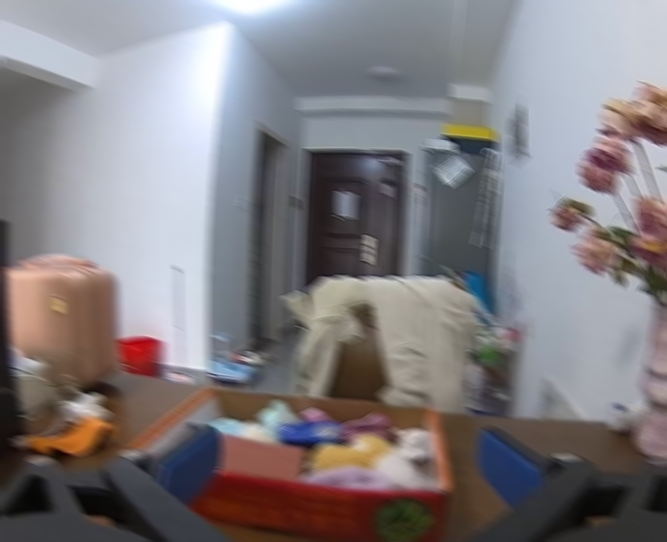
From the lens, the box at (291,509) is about 0.35 m away.
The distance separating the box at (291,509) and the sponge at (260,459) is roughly 0.07 m.
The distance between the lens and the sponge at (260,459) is 0.40 m.
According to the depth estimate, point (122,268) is 3.03 m from the camera.
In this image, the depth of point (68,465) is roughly 0.44 m.
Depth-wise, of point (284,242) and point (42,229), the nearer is point (42,229).
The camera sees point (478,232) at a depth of 2.96 m.
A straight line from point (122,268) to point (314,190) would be 2.54 m long.
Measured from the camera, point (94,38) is 2.69 m away.
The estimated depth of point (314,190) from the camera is 4.96 m.
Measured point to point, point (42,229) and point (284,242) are 2.44 m apart.
